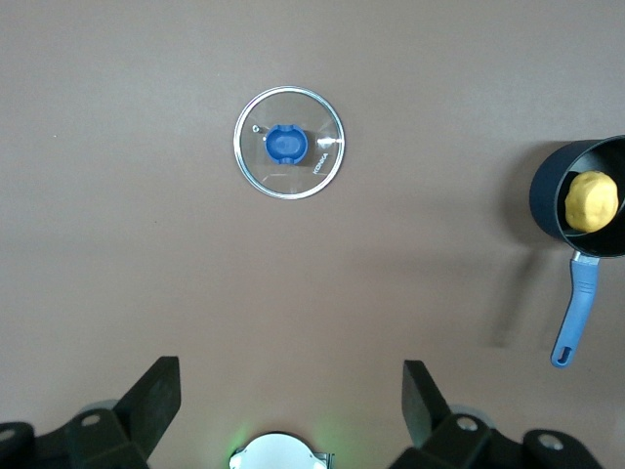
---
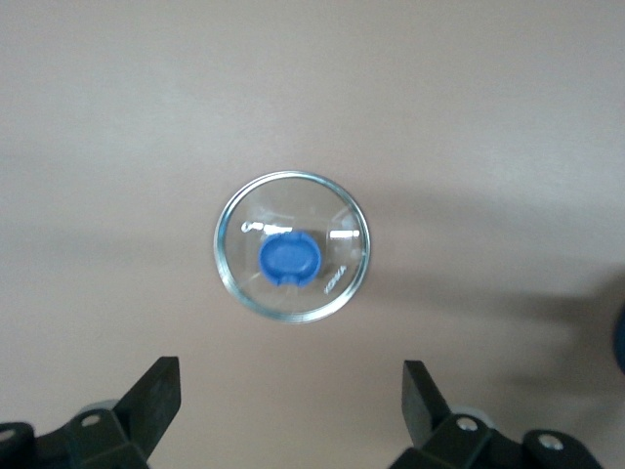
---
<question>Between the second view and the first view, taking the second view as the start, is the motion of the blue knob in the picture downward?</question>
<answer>no</answer>
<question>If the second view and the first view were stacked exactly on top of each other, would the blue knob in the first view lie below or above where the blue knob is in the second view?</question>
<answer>above</answer>
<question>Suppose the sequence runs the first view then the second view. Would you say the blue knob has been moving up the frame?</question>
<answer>no</answer>
